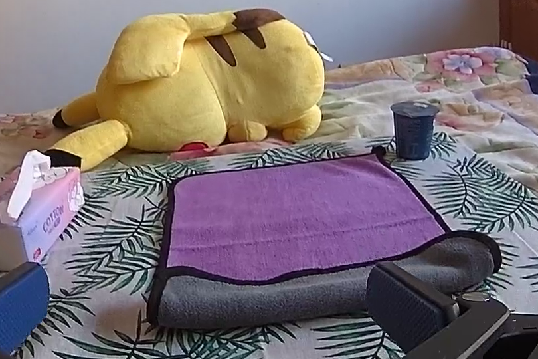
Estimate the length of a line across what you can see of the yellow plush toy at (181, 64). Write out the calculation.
Actual size ≈ 21.5 cm
Edge pixels: (175, 14), (192, 143)
Size in pixels = sqrt((192 - 175)^2 + (143 - 14)^2) = 130 px
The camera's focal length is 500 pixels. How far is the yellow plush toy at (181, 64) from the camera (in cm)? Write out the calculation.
Depth = focal length * actual size / size in pixels = 500 * 21.5 / 130 = 82.7 cm
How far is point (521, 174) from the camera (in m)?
0.588
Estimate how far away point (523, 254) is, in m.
0.395
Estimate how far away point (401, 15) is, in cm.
177.1
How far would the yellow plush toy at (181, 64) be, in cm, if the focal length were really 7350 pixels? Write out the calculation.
Depth = focal length * actual size / size in pixels = 7350 * 21.5 / 130 = 1215.6 cm
